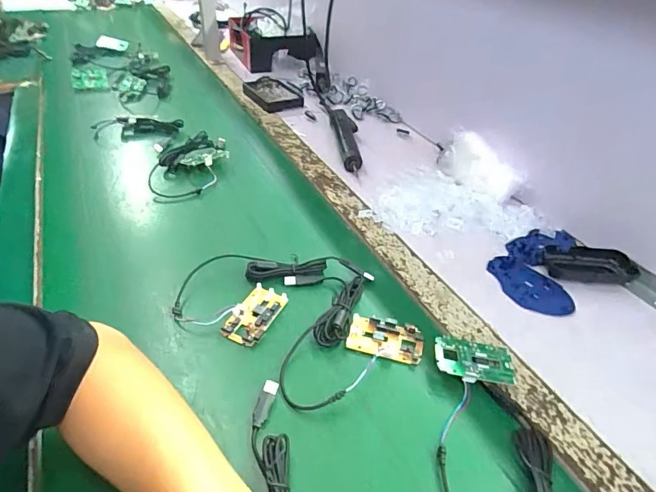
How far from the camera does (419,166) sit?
79.6 centimetres

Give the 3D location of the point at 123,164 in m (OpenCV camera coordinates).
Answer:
(-0.426, -0.170, 0.863)

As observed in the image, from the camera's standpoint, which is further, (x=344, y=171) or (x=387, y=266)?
(x=344, y=171)

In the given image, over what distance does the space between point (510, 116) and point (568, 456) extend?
0.89 metres

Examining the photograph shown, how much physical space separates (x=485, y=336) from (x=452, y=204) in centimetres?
25.8

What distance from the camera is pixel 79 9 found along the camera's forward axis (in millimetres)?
1976

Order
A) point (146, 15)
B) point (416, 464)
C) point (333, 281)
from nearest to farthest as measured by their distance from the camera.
point (416, 464), point (333, 281), point (146, 15)

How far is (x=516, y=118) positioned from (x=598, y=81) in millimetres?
182

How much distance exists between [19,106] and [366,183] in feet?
3.00

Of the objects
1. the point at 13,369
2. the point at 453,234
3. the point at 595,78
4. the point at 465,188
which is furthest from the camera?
the point at 595,78

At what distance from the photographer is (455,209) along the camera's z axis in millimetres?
669

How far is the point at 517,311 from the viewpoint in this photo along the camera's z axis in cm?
53.3

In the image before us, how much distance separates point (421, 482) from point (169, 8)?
212.1 centimetres

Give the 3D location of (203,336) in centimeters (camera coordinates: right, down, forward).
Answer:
(-13.9, 10.1, 46.7)

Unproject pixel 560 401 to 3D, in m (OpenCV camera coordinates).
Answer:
(0.229, 0.154, 0.428)

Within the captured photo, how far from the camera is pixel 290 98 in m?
0.98

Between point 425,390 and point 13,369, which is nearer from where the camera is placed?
point 13,369

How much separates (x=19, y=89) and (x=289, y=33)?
71.9 cm

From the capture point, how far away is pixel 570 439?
0.40m

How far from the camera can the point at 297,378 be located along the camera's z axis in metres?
0.44

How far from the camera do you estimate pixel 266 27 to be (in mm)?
1256

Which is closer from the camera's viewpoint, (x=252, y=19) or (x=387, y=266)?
(x=387, y=266)

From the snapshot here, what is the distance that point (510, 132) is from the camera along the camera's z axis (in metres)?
1.08
